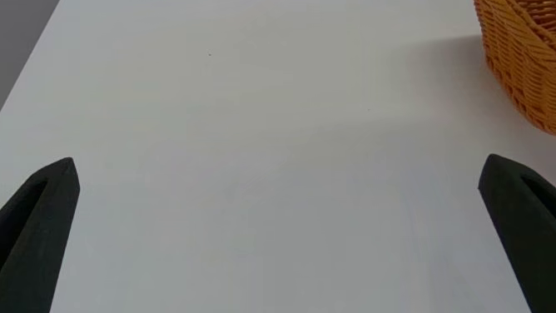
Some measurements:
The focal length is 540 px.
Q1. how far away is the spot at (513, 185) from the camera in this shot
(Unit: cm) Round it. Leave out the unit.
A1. 11

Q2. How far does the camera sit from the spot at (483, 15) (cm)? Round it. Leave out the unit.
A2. 44

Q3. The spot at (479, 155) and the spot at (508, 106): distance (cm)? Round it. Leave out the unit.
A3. 7

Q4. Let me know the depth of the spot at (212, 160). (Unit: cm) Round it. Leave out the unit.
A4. 42

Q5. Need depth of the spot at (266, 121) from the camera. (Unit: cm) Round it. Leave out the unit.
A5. 45

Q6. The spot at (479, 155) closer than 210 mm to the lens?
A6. no

